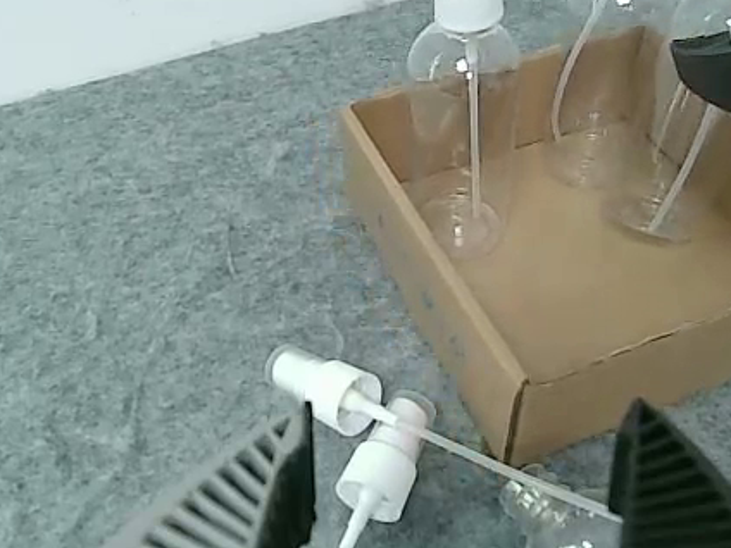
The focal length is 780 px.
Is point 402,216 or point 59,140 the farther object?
point 59,140

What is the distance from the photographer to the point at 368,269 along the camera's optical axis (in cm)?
31.8

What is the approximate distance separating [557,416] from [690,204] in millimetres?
129

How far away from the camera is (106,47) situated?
0.441 m

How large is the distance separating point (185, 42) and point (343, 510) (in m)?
0.307

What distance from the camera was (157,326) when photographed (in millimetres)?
310

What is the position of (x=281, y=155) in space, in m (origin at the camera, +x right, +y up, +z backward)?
(-0.040, 0.056, -0.373)

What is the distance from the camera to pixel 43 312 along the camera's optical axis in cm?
32.5

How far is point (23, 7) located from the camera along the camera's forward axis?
0.417m

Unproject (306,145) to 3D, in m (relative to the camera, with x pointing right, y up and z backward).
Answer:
(-0.028, 0.061, -0.375)

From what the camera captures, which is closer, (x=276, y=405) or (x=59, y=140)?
(x=276, y=405)

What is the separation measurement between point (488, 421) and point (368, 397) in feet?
0.135

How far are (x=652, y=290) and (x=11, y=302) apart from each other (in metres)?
0.264

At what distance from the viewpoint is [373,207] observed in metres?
0.310

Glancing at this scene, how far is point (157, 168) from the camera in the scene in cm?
37.6

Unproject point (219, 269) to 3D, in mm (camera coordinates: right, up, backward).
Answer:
(-61, 2, -328)

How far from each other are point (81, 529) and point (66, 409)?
0.161ft

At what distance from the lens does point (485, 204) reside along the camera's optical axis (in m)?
0.330

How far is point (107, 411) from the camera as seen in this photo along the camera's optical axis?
28.7cm

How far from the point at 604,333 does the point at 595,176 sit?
0.286ft
